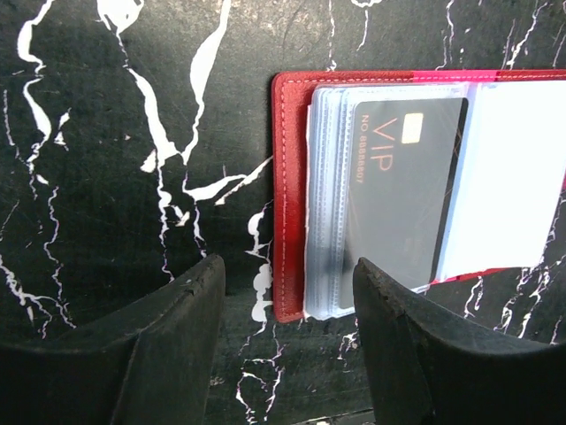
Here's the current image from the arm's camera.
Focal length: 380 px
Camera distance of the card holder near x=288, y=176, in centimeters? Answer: Roughly 14.3 cm.
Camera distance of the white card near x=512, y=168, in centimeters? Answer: Roughly 17.1 cm.
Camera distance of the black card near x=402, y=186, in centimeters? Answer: Roughly 14.9 cm.
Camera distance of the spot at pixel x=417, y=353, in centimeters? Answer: Roughly 7.1 cm.
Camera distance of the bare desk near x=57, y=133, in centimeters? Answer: Roughly 11.6 cm.
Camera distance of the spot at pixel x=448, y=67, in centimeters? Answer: Roughly 15.5 cm.
